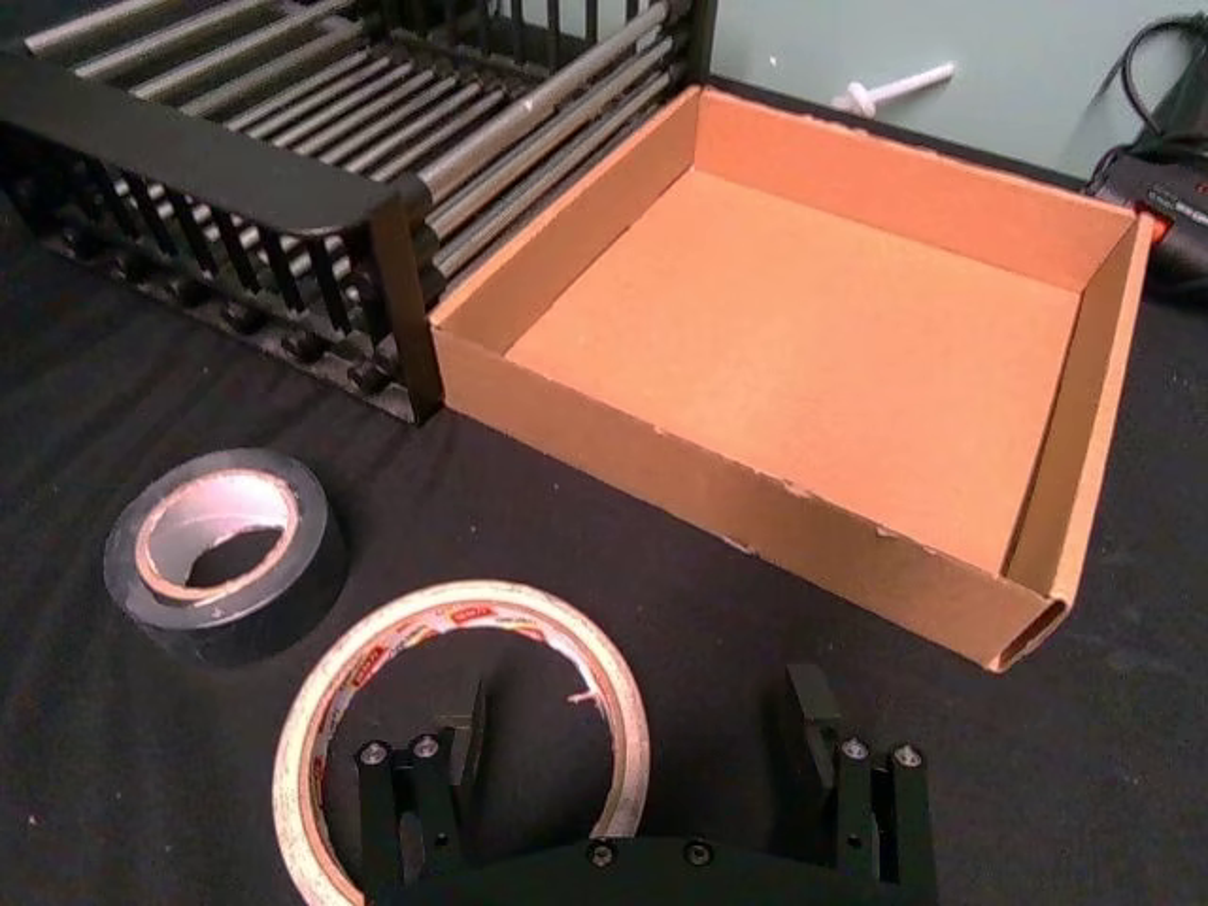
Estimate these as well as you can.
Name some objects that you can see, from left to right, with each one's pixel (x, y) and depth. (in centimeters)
1. black tape roll: [151, 550]; 20.6 cm
2. black metal rack: [302, 182]; 20.2 cm
3. white tape roll: [312, 721]; 18.9 cm
4. white plastic screw: [857, 99]; 41.3 cm
5. cardboard box: [888, 374]; 28.2 cm

